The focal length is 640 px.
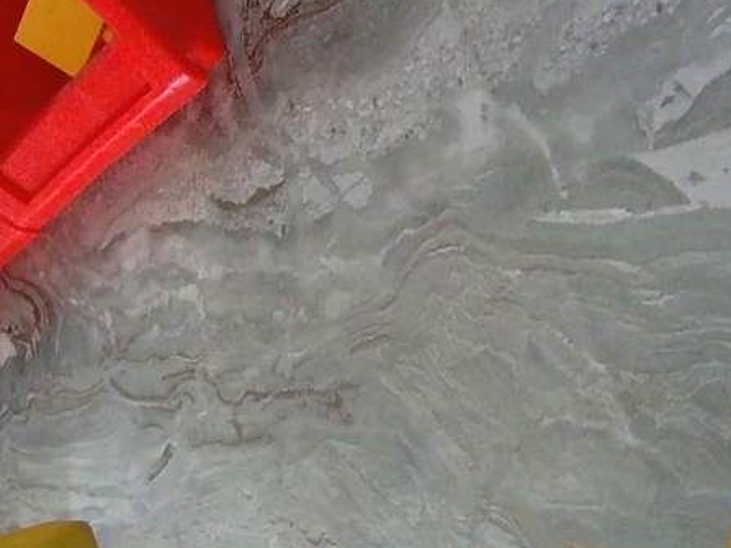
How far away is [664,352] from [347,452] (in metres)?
0.106

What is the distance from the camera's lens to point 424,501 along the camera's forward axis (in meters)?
0.190

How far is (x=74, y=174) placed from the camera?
254mm

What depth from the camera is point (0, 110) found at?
0.904 feet

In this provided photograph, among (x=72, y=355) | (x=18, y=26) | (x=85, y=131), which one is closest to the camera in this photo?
(x=85, y=131)

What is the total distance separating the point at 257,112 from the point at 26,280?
0.186m

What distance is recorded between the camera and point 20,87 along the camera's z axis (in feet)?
0.943

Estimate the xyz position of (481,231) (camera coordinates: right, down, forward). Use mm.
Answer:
(33, -12, 181)

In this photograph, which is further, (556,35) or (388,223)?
(388,223)

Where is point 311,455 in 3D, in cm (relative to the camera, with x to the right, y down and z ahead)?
(-1.8, 6.3, 21.8)

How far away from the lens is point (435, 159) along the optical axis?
0.627ft

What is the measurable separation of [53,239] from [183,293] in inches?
4.28

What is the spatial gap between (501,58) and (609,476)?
0.382 ft

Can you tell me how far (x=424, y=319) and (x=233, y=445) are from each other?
0.328 feet

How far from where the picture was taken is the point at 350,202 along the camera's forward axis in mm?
211

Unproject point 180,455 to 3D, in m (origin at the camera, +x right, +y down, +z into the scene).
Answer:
(-0.076, 0.075, 0.263)

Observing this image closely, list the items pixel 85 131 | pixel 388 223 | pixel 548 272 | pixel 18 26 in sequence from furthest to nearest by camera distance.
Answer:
1. pixel 18 26
2. pixel 85 131
3. pixel 388 223
4. pixel 548 272

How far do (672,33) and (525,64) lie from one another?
3.8cm

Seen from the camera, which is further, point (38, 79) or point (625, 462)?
point (38, 79)

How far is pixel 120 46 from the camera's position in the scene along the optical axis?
0.212 metres

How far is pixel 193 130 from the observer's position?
0.263 metres

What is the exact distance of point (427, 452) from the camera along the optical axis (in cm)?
18.9

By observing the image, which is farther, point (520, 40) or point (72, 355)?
point (72, 355)
